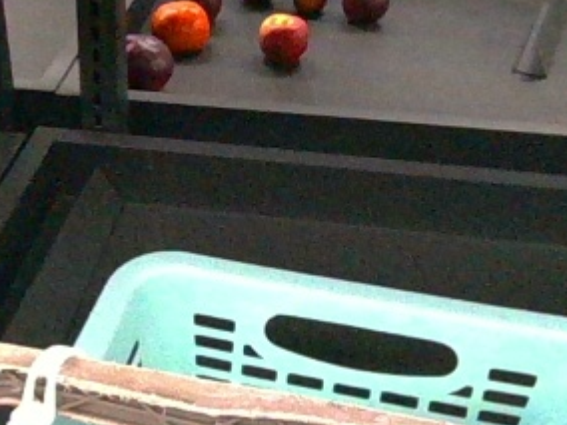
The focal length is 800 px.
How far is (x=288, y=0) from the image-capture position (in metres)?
1.516

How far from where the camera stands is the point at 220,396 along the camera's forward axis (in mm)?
292

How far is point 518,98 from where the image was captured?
1.177 metres

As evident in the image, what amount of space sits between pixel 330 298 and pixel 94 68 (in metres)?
0.462

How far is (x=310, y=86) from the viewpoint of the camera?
1182 mm

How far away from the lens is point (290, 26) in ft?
4.066

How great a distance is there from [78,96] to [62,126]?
47 mm

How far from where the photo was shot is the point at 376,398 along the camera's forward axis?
0.488 m

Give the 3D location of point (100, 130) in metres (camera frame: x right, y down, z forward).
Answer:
(-0.197, -0.088, 0.844)

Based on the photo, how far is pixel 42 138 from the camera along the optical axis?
81.2 centimetres

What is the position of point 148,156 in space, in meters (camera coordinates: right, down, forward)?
(-0.140, -0.058, 0.817)

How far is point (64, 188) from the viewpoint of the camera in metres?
0.826

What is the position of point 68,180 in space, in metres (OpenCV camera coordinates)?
(-0.228, -0.034, 0.829)

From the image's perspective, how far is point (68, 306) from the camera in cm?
68.5
